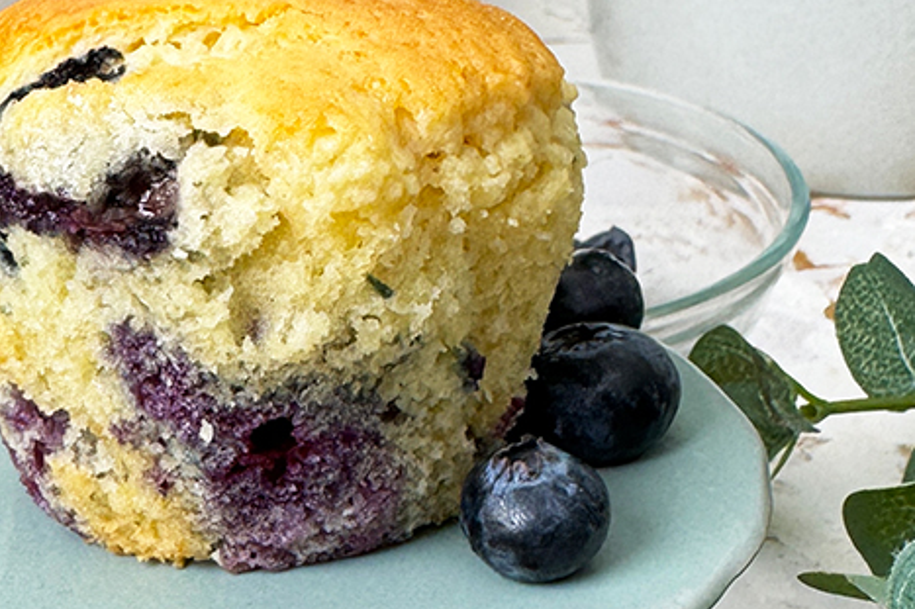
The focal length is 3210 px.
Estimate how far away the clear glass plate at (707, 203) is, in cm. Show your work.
Edge pixels: (687, 101), (687, 356)
Real span ≈ 3.7 cm
Apparent span = 356 - 101 = 255 px
Distance = focal length * real span / apparent span = 3210 * 3.7 / 255 = 46.6 cm
